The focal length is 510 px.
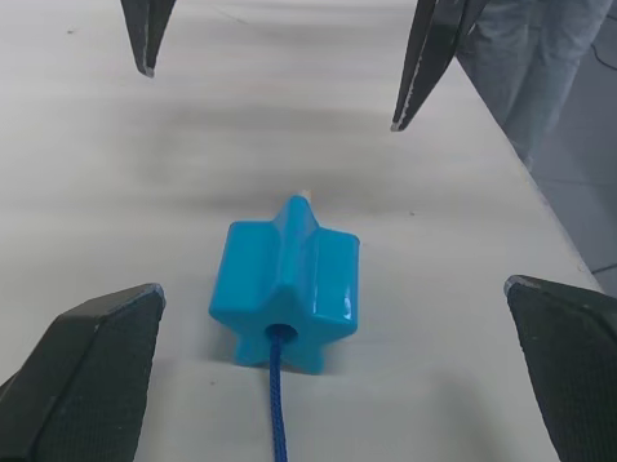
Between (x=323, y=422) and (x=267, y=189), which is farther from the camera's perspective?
(x=267, y=189)

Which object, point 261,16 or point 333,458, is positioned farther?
point 261,16

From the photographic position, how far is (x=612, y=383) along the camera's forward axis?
0.069m

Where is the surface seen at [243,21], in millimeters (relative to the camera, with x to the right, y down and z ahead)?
(-35, -111, 272)

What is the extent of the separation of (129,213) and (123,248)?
1.5 centimetres

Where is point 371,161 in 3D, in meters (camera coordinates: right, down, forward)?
(0.022, -0.025, 0.185)

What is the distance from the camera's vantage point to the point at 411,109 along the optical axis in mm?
137

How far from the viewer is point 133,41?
0.142 metres

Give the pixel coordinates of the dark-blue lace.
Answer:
[279,460]

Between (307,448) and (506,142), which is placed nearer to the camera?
(307,448)

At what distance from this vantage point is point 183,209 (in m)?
0.154

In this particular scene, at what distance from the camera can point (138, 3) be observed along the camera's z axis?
13.7 cm

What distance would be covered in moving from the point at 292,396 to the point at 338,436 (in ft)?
0.043

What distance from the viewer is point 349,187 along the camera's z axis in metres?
0.172

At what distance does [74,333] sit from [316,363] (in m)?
0.059

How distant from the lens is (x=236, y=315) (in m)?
0.102

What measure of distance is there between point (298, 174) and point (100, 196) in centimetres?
6.4

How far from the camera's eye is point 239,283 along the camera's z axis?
10.6cm
